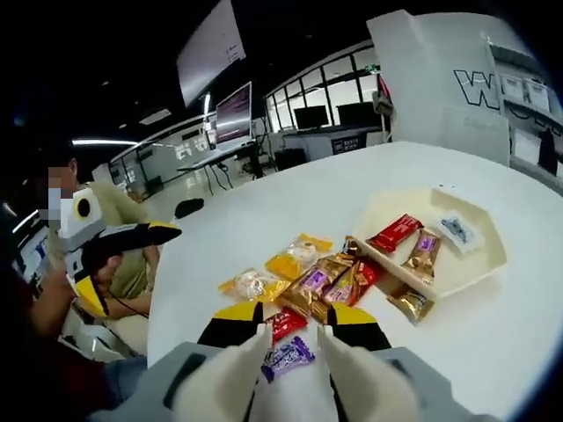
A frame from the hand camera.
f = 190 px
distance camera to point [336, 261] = 20.3cm.
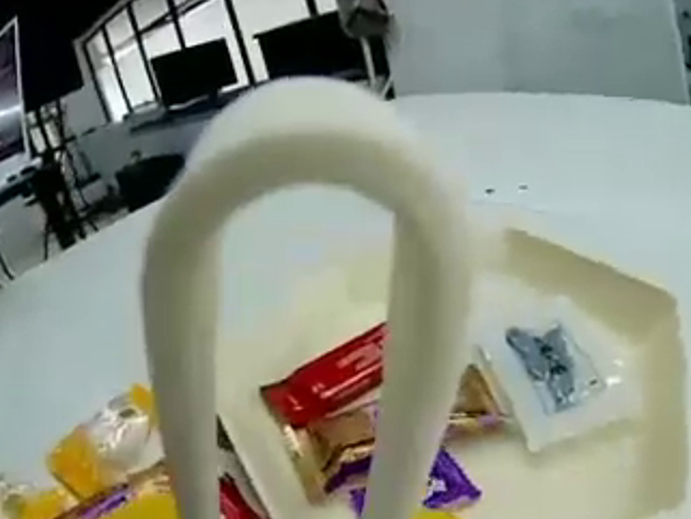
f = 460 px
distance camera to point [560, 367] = 18.4cm.
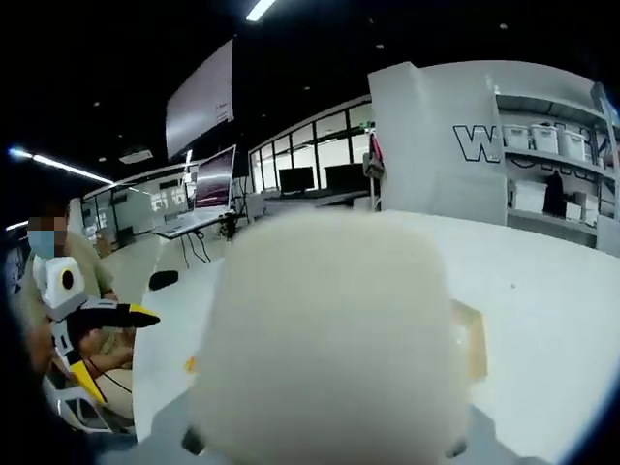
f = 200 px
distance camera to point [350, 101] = 323.0cm.
